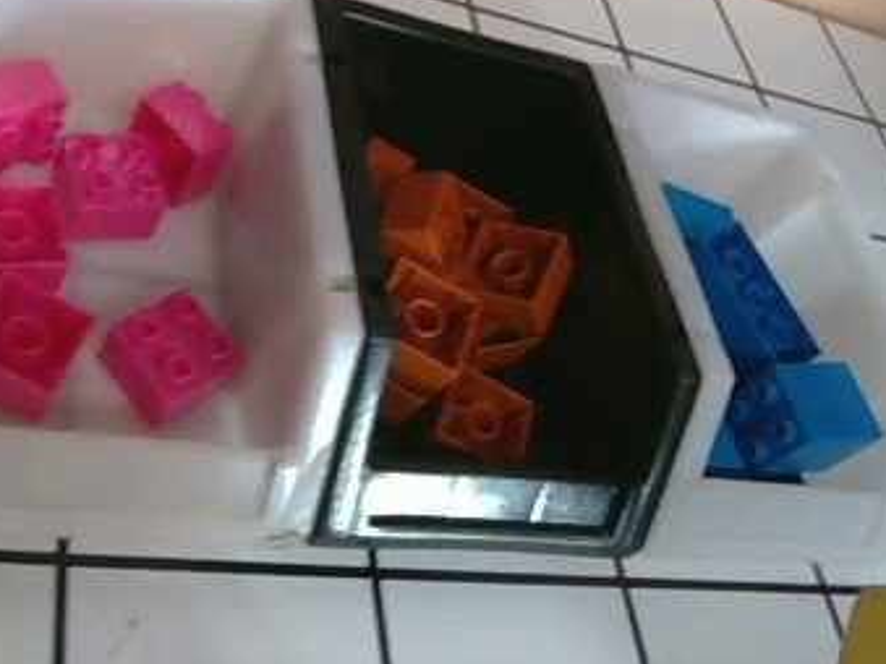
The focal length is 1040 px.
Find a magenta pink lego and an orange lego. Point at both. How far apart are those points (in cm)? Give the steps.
Magenta pink lego: pixel (168, 356), depth ≈ 31.5 cm
Orange lego: pixel (482, 416), depth ≈ 35.6 cm
Offset across the image ≈ 10.5 cm
Depth offset = 35.6 - 31.5 = 4.1 cm
Distance = √(offset across the image² + depth offset²) = √(10.5² + 4.1²) = 11.3 cm
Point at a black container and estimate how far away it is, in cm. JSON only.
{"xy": [505, 116], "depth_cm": 41.0}
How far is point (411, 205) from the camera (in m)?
0.369
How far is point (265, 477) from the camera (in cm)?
28.5
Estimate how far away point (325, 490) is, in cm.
29.1
